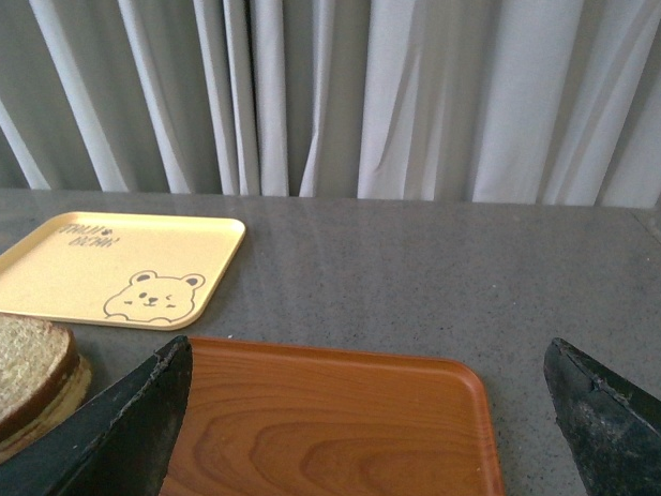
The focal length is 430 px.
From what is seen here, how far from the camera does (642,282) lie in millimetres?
498

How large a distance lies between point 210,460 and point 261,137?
47.1 centimetres

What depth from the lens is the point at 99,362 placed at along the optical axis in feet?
1.378

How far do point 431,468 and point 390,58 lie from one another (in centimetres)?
47.4

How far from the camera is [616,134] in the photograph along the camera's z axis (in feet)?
1.885

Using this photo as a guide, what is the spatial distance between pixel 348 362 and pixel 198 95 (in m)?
0.483

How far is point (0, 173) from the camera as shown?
0.766m

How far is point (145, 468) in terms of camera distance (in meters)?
0.078

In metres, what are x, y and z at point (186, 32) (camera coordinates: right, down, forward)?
(-0.206, -0.309, 0.612)

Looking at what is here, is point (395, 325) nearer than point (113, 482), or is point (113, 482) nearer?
point (113, 482)

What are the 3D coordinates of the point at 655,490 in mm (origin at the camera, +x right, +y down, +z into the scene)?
(53, 40, 68)

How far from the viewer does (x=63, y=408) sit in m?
0.333

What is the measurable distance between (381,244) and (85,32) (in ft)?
1.728

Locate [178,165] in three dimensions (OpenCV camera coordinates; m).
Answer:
(-0.250, -0.136, 0.704)

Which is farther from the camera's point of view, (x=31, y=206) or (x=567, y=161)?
(x=31, y=206)

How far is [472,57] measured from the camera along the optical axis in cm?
57.1

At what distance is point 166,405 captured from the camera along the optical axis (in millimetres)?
84

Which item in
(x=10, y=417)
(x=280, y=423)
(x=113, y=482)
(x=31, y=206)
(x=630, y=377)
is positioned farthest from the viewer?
(x=31, y=206)

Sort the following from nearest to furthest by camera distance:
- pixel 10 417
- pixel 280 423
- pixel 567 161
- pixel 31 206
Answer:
pixel 10 417, pixel 280 423, pixel 567 161, pixel 31 206

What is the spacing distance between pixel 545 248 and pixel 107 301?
55.4 cm

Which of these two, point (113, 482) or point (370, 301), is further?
point (370, 301)

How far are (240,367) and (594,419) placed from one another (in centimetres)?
36.0

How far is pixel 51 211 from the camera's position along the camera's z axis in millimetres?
692
